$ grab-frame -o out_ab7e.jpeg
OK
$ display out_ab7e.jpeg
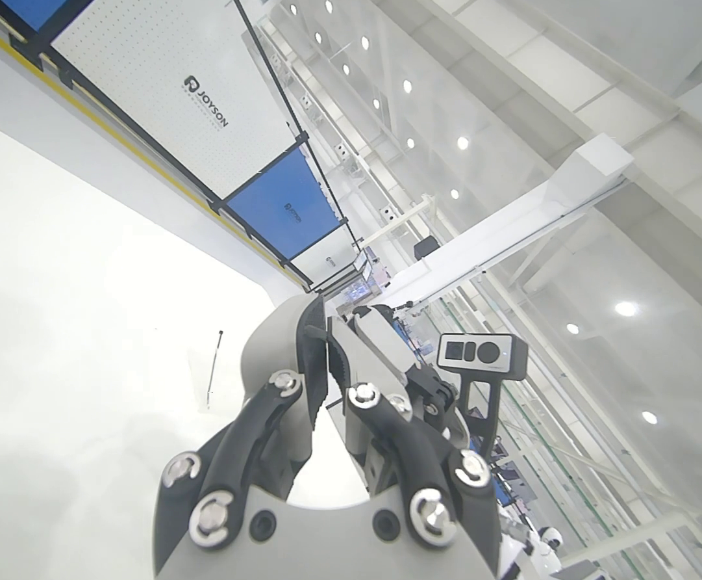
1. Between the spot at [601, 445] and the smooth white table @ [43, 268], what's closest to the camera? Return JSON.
{"value": "smooth white table @ [43, 268]"}
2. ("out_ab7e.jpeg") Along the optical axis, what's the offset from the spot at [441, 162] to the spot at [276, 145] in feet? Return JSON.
{"value_ft": -9.2}
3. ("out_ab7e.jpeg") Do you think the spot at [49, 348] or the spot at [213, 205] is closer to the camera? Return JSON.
{"value": "spot at [49, 348]"}
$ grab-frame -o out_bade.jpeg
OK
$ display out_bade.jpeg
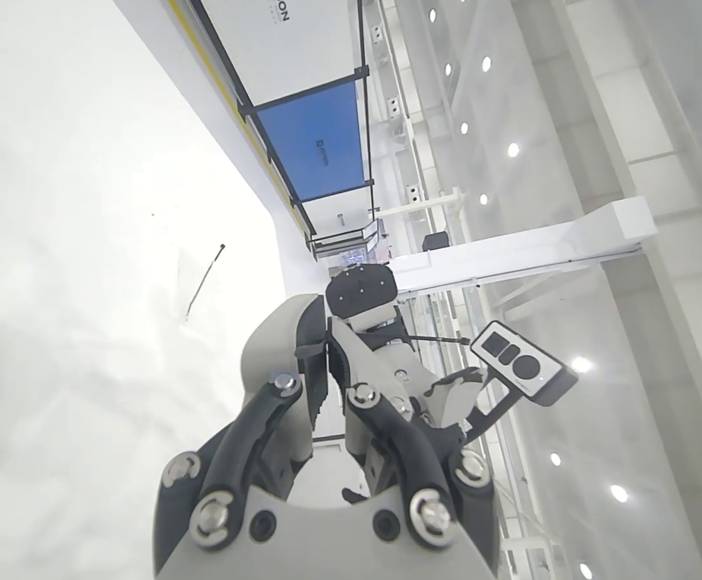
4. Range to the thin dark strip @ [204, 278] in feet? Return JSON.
{"value_ft": 1.1}
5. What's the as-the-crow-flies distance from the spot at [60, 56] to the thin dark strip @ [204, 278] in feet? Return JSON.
{"value_ft": 0.7}
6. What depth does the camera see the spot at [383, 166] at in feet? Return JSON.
{"value_ft": 16.8}
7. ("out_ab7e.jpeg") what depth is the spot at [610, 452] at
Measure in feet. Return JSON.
{"value_ft": 14.2}
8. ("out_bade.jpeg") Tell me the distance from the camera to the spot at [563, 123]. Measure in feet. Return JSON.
{"value_ft": 12.8}
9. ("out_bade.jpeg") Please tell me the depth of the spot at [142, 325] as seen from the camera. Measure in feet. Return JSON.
{"value_ft": 0.8}
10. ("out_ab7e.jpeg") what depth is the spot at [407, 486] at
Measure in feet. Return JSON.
{"value_ft": 0.2}
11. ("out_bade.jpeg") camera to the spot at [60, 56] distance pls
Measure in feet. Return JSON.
{"value_ft": 0.7}
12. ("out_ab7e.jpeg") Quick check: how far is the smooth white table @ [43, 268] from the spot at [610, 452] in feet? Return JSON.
{"value_ft": 20.4}
